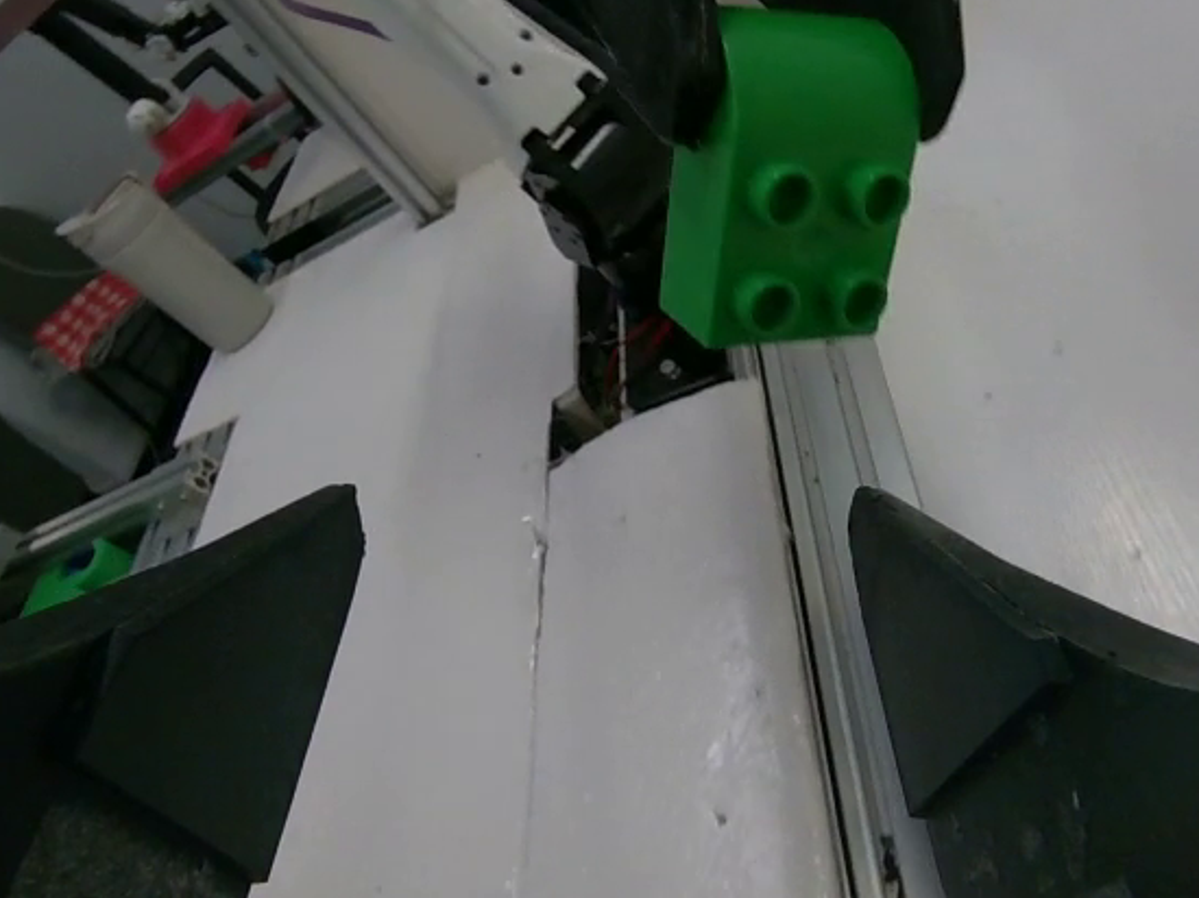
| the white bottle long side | 0.185 meters |
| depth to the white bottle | 0.824 meters |
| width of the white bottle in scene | 0.078 meters |
